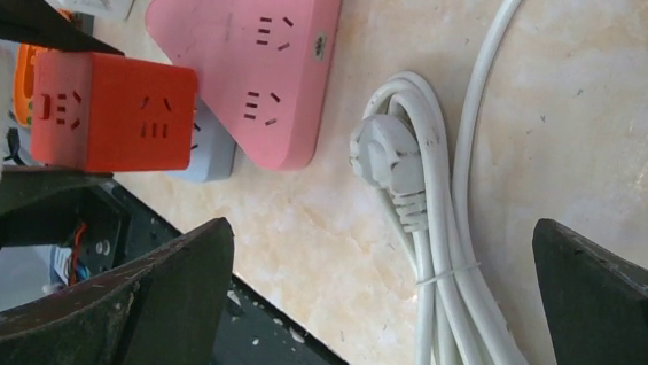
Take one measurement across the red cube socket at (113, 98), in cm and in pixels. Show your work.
Actual size ~ 5.8 cm
Edge pixels: (107, 172), (118, 56)
Size in pixels = sqrt((118 - 107)**2 + (172 - 56)**2) = 117 px
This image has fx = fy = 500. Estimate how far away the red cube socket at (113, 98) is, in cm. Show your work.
Distance = focal length * actual size / size in pixels = 500 * 5.8 / 117 = 24.8 cm
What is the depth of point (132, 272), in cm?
9.8
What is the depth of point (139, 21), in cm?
44.8
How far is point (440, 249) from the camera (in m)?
0.210
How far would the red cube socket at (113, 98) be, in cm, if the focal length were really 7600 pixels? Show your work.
Distance = focal length * actual size / size in pixels = 7600 * 5.8 / 117 = 376.8 cm
